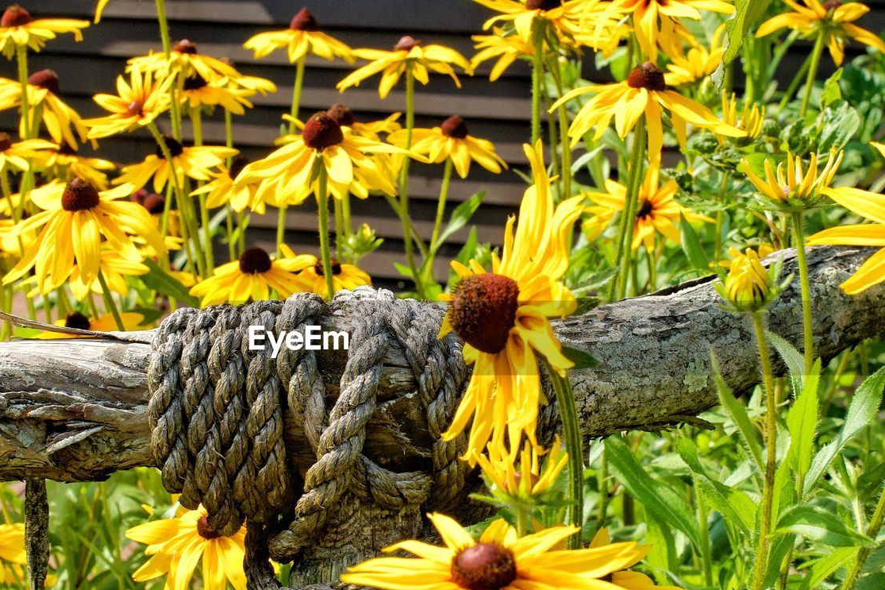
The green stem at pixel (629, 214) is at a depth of 120.9 centimeters.
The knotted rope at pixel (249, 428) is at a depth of 88.1 centimeters.
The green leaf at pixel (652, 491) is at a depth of 109.8 centimeters.
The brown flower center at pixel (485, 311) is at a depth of 76.9 centimeters.
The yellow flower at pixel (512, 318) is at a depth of 77.6 centimeters.
